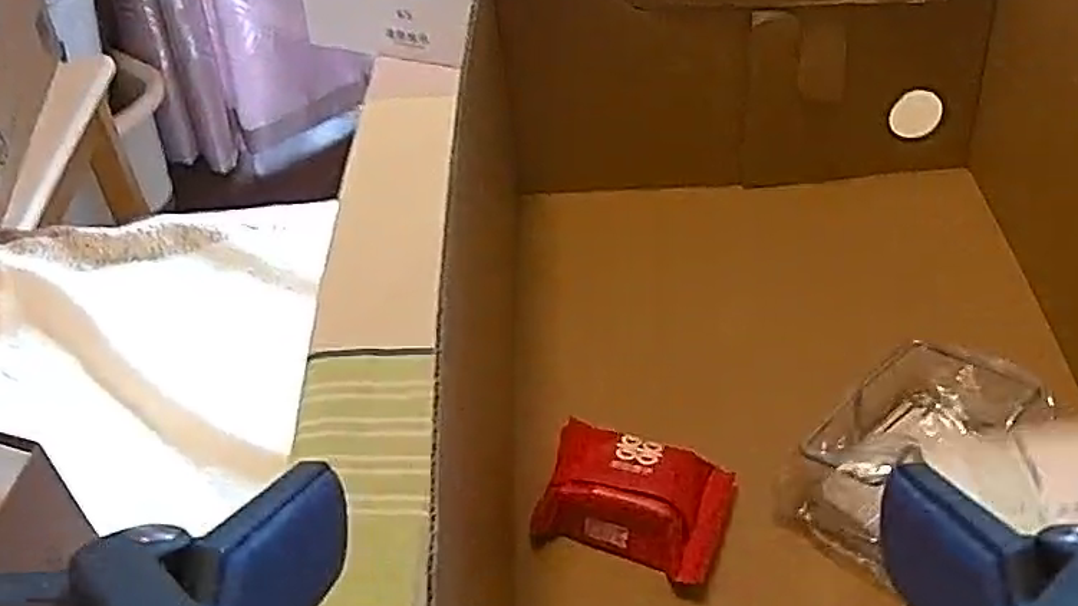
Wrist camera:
Question: Not the length, the width: how wide is the red snack packet @ (633, 499)?
A: 38 mm B: 75 mm
Answer: A

Question: How much length does the red snack packet @ (633, 499) have?
A: 41 mm B: 57 mm
Answer: B

Question: What's the camera's distance to the open cardboard box @ (724, 226)?
A: 445 mm B: 207 mm
Answer: A

